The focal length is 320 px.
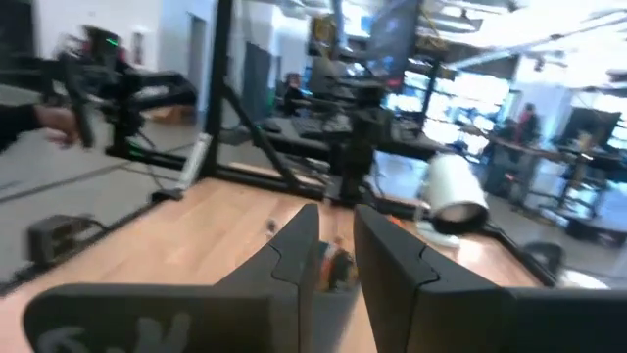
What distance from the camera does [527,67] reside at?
4.489 m

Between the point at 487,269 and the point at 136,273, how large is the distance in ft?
1.931

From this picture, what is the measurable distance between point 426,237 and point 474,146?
4746 millimetres

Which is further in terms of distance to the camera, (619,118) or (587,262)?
(619,118)

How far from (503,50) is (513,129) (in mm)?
1166

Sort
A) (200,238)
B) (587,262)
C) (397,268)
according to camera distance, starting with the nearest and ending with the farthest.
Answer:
(397,268) < (200,238) < (587,262)

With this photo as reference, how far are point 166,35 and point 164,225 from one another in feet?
18.005

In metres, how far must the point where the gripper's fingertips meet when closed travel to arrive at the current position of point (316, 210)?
0.016

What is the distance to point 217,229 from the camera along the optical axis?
21.65 inches

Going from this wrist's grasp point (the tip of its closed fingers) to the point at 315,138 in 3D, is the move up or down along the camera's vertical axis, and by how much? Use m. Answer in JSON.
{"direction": "up", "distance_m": 0.171}

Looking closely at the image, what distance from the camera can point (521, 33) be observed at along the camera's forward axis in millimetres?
4482

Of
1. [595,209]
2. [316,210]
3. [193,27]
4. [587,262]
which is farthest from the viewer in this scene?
[193,27]

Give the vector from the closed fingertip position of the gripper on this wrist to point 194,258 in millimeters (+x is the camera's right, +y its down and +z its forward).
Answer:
(-177, 97, 345)

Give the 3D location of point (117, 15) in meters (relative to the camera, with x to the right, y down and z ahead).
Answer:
(-2.981, -2.505, 4.840)

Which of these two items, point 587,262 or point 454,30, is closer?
point 587,262

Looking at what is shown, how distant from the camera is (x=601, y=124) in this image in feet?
11.841

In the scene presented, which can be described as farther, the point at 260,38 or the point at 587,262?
the point at 260,38

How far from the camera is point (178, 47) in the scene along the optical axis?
17.307 ft

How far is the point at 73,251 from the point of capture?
406mm

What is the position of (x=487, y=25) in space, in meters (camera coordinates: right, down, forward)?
(2.561, -2.200, 4.556)

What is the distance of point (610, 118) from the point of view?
3556mm

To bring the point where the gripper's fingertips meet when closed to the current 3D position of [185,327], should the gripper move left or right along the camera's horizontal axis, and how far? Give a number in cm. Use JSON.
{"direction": "left", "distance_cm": 2.5}

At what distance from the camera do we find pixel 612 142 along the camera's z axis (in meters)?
3.616

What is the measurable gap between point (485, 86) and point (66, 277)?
5408 mm

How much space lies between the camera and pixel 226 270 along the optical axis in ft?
1.453

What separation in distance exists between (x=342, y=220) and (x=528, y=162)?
462.8 cm

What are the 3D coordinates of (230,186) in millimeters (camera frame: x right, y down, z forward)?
(-193, 21, 766)
